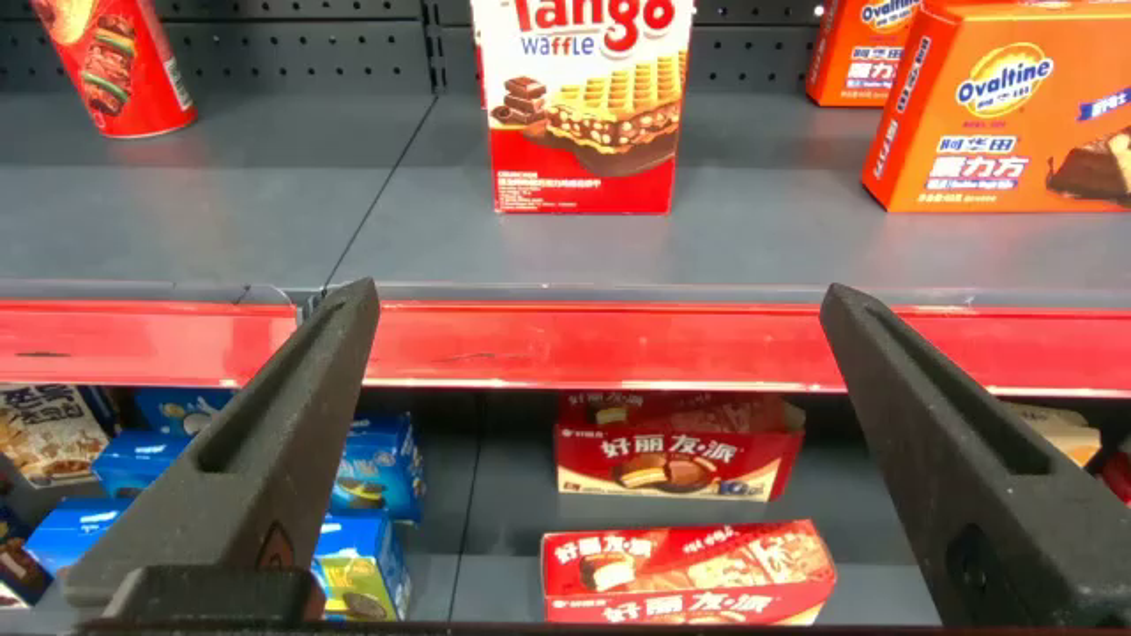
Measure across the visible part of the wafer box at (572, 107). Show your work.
Real span ≈ 9.8 cm
Opposite edges: (485, 107), (681, 107)
Span in pixels = 681 - 485 = 196 px
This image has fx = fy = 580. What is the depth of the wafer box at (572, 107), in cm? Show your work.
Distance = focal length · real span / span in pixels = 580 · 9.8 / 196 = 29.0 cm
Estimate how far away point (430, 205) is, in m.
0.330
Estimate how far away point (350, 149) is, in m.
0.397
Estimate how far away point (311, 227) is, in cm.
31.3
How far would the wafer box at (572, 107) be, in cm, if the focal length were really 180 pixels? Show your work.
Distance = focal length · real span / span in pixels = 180 · 9.8 / 196 = 9.0 cm
